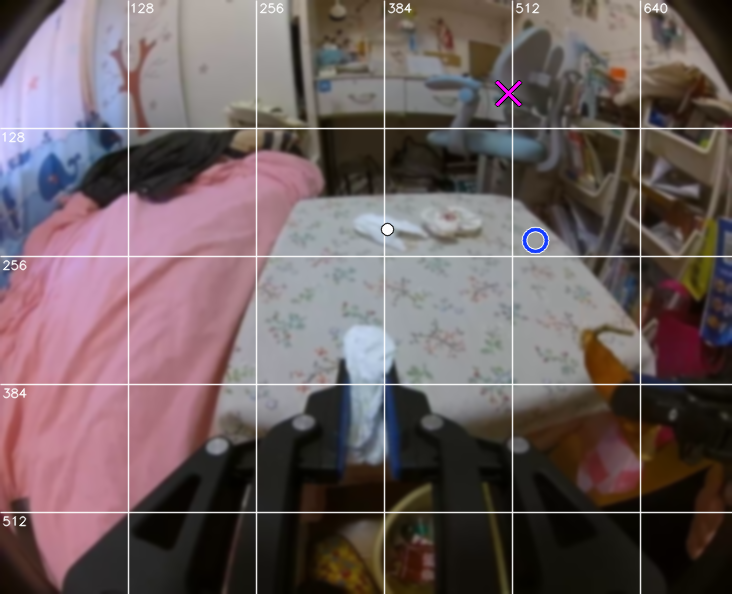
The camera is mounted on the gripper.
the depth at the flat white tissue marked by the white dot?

45.9 centimetres

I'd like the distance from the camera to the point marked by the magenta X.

57.9 centimetres

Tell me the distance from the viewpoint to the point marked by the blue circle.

43.0 centimetres

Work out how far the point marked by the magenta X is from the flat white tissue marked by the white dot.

62.4 centimetres

